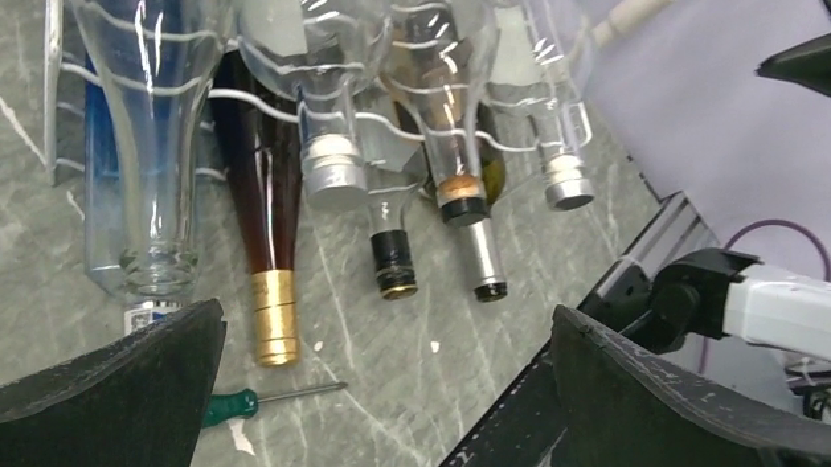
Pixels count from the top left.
Check whether the wine bottle at <260, 140> sits less than 40 centimeters away from the jaw tips. Reply YES or NO. -> YES.
